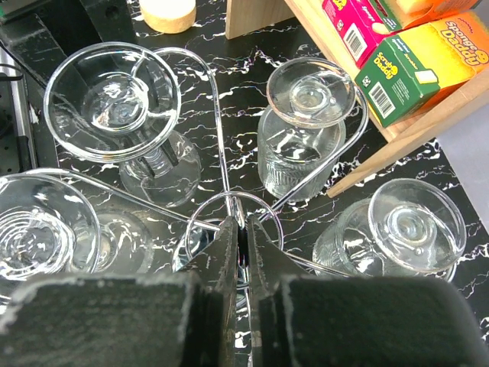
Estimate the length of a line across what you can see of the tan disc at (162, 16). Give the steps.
True size ≈ 10.1 cm
Edge pixels: (143, 16), (195, 16)
Size in pixels = 195 - 143 = 52 px
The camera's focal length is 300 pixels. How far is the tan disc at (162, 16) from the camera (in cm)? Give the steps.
Distance = focal length × true size / size in pixels = 300 × 10.1 / 52 = 58.3 cm
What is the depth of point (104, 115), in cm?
16.2
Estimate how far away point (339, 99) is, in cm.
19.7
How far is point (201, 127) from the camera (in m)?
0.55
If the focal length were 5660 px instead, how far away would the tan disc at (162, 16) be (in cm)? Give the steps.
Distance = focal length × true size / size in pixels = 5660 × 10.1 / 52 = 1099.3 cm
